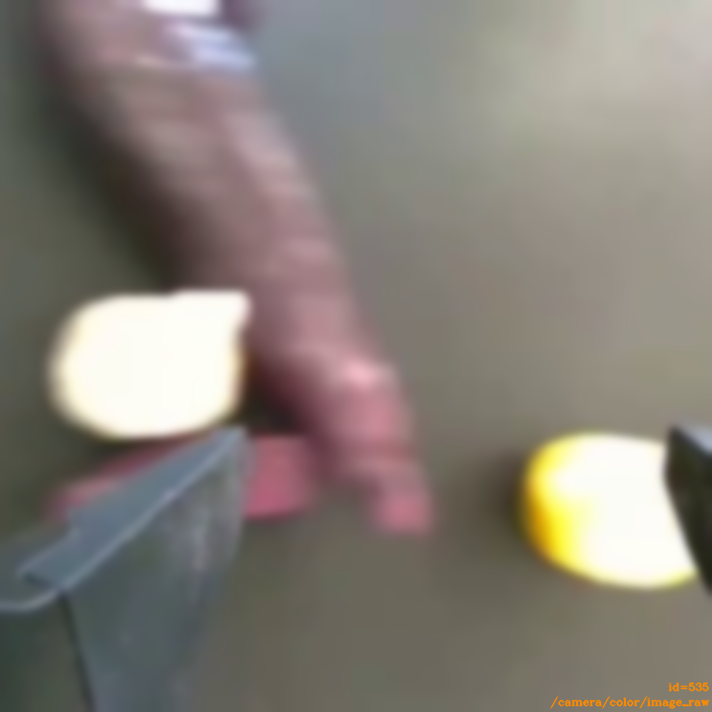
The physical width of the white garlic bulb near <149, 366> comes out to 3.4 cm.
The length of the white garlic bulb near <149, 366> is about 4.8 cm.
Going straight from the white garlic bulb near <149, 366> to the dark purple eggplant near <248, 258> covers 3.4 cm.
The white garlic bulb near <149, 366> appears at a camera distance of 14.7 cm.
